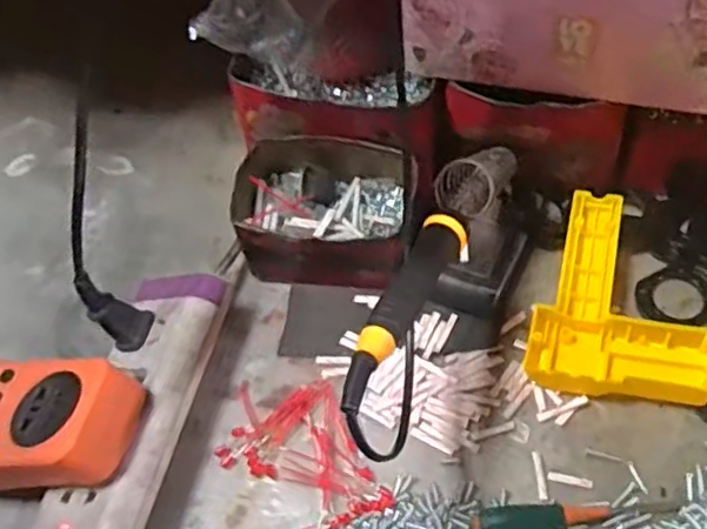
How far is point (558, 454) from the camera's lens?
391 millimetres

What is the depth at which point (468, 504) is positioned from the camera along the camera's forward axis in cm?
37.8

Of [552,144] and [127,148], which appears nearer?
[552,144]

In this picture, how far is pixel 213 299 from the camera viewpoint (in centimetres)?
44.9

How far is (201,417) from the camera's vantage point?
0.440 metres

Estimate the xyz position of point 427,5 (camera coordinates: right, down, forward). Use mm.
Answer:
(47, -150, 429)

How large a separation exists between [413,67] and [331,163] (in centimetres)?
9.1

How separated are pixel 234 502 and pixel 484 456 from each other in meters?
0.147

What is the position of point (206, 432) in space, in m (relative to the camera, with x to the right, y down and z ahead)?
(-0.086, 0.102, 0.433)

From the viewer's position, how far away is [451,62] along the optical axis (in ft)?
1.492

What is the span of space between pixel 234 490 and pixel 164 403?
0.063 m

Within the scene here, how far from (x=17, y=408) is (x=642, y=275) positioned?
38.2 centimetres

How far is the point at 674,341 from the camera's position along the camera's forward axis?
0.406 metres

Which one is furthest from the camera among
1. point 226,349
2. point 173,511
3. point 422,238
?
point 226,349

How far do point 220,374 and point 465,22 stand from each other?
0.858ft

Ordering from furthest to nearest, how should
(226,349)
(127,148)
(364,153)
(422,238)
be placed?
(127,148) → (364,153) → (226,349) → (422,238)

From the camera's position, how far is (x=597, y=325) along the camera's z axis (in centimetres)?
42.0

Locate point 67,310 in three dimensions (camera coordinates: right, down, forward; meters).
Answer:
(-0.181, 0.034, 0.497)

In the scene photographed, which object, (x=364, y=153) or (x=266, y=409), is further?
(x=364, y=153)

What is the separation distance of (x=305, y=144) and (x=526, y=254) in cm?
17.1

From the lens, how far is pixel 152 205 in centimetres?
55.8

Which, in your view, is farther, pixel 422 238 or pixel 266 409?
pixel 266 409

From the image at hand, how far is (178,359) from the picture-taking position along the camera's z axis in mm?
423
